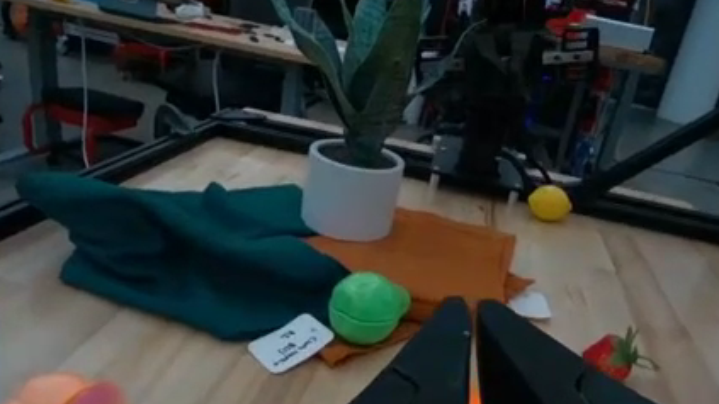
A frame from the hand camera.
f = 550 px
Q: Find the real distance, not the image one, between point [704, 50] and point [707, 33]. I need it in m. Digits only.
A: 0.14
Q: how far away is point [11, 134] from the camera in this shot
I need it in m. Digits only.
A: 3.45
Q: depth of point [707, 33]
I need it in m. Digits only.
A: 4.45
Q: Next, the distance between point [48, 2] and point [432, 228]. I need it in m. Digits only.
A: 2.51
